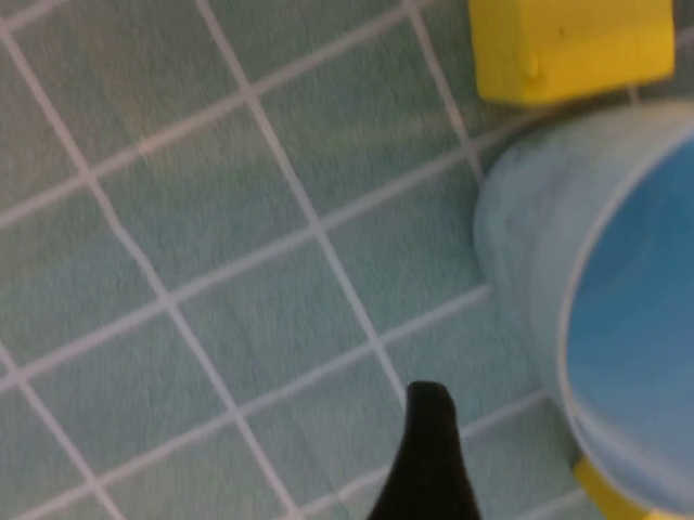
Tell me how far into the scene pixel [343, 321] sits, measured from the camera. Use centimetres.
20.1 centimetres.
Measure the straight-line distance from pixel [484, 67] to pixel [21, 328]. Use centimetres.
14.9 centimetres.
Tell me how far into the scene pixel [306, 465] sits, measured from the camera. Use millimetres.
211 millimetres.
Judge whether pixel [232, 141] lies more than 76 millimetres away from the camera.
Yep.
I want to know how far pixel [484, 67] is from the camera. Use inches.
6.9 inches.
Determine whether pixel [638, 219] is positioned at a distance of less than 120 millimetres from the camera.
Nope.
